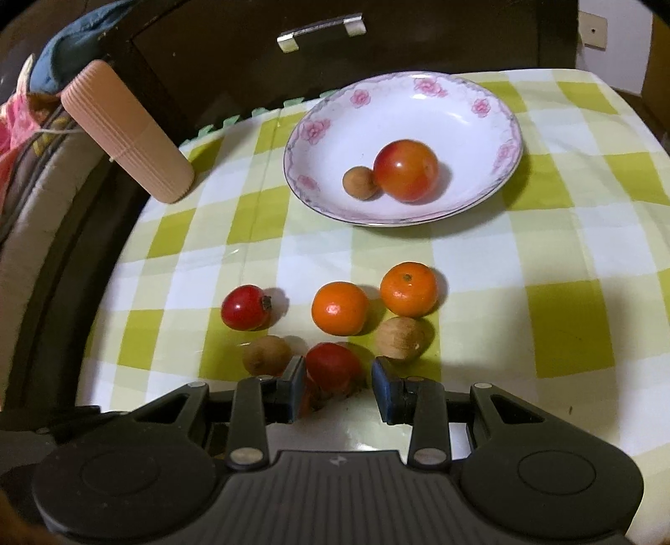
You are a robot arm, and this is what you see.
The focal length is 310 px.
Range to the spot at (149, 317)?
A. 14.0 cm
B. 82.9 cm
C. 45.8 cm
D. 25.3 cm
D

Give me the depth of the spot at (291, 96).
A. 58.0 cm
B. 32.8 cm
B

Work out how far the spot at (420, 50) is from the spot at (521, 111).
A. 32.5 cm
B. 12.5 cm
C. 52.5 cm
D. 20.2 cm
B

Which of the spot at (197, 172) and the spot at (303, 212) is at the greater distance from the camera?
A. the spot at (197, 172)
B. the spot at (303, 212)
A

